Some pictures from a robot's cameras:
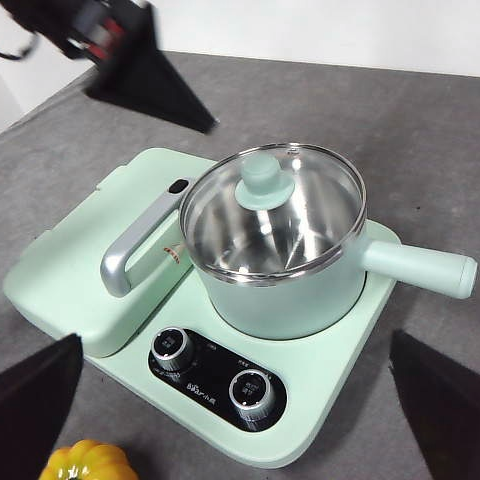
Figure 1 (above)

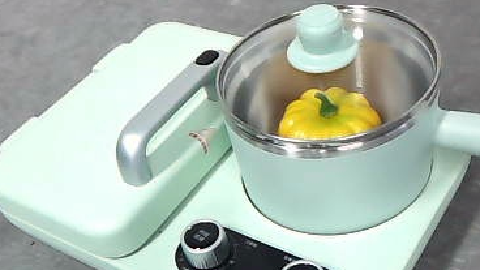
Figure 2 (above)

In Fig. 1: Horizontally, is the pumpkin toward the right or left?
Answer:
left
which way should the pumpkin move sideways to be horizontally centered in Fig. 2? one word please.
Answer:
left
